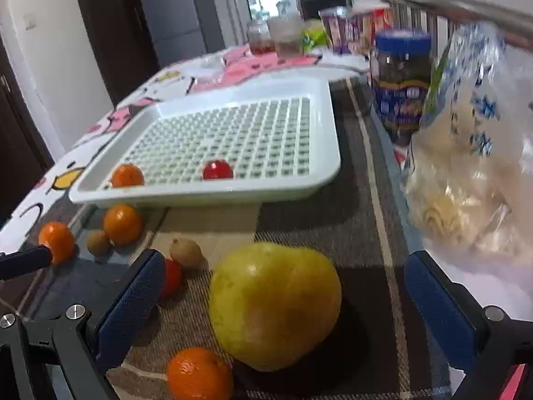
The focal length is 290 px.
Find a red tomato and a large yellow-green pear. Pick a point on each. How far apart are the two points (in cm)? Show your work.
Red tomato: pixel (216, 170), depth ≈ 25.5 cm
Large yellow-green pear: pixel (275, 298), depth ≈ 11.9 cm
Gap in the image plane ≈ 8.0 cm
Depth gap = 25.5 − 11.9 = 13.6 cm
Straight-line distance = √(gap in the image plane² + depth gap²) = √(8.0² + 13.6²) = 15.8 cm
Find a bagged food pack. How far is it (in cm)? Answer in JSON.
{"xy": [494, 172], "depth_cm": 13.8}
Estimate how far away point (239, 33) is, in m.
2.81
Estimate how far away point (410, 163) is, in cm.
22.2
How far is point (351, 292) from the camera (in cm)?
17.3
